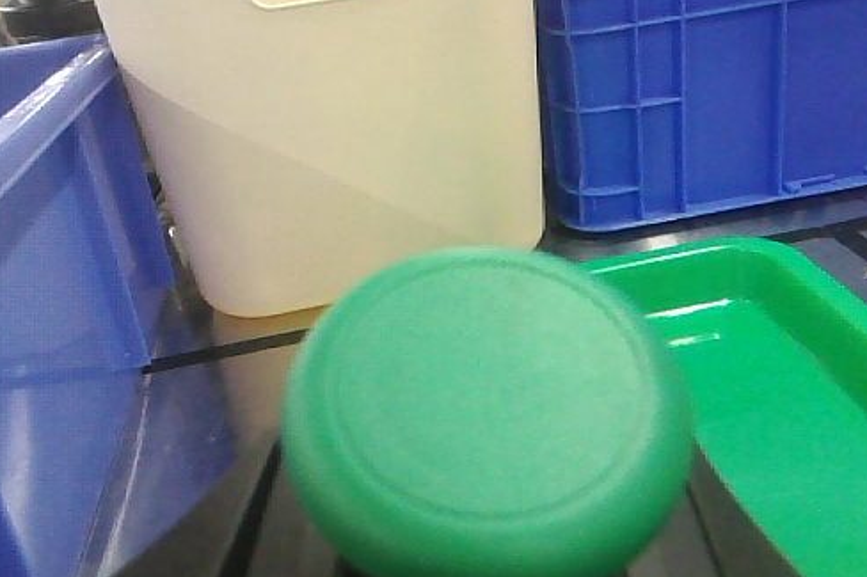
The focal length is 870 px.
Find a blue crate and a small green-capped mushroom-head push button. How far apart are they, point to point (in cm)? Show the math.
Blue crate: at (729, 84), depth ≈ 54.6 cm
Small green-capped mushroom-head push button: at (487, 418), depth ≈ 7.6 cm
Offset across the image ≈ 19.9 cm
Depth offset = 54.6 - 7.6 = 47.0 cm
Straight-line distance = √(offset across the image² + depth offset²) = √(19.9² + 47.0²) = 51.0 cm
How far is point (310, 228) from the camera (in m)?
0.51
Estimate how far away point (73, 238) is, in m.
0.41
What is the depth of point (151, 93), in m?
0.46
